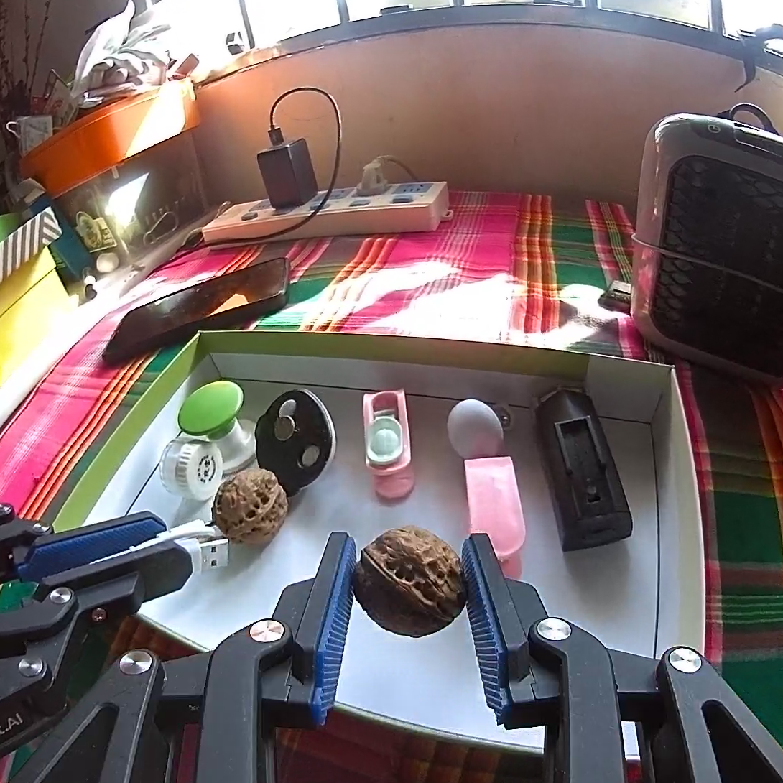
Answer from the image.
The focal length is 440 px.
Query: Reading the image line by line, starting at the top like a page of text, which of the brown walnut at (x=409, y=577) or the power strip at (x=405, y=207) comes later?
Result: the brown walnut
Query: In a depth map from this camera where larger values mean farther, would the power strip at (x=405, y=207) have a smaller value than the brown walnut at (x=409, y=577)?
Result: no
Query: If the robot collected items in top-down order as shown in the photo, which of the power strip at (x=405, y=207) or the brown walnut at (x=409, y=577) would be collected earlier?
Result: the power strip
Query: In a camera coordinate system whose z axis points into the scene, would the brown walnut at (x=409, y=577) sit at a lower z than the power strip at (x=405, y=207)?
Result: yes
